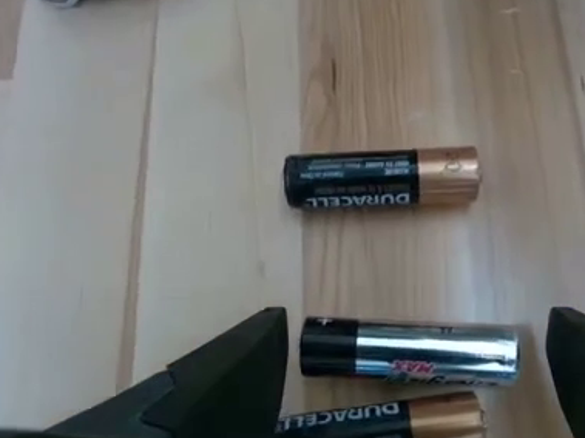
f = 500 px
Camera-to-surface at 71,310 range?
The camera sees the surface at 71,310 at a depth of 14.0 centimetres.

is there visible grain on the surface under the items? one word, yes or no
Yes

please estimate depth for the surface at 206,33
The surface at 206,33 sits 16.0 centimetres from the camera.

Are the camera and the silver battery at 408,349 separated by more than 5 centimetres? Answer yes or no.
Yes

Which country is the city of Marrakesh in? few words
Morocco

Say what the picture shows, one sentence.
Two black-and-copper Duracell batteries and a silver and black battery lie on a light wooden surface, with black gripper fingers at the bottom and right edges.

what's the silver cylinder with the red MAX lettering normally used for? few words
Powering small electronic devices

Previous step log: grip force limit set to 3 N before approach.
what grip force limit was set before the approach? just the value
3 N

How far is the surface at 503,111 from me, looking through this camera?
Looking through the camera, the surface at 503,111 is about 13.4 centimetres away.

